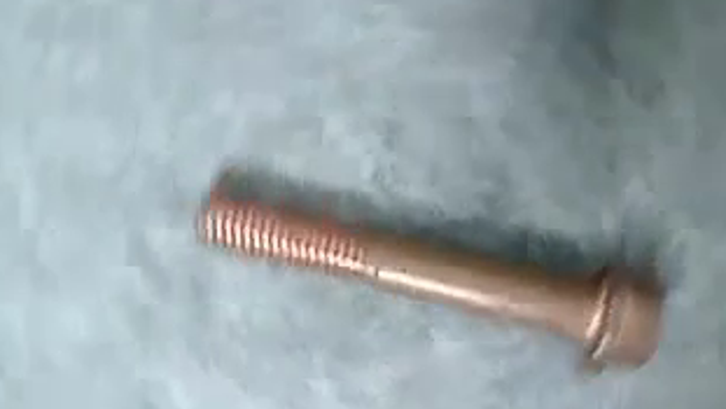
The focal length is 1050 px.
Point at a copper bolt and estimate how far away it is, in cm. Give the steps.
Location: (605, 312)
Edges: (198, 234), (658, 328)
Span in pixels = sqrt((658 - 198)**2 + (328 - 234)**2) = 470 px
True span ~ 7.9 cm
Distance from the camera = focal length * true span / span in pixels = 1050 * 7.9 / 470 = 17.6 cm
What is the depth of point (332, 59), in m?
0.16
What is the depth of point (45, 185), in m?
0.17
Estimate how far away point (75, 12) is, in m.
0.16
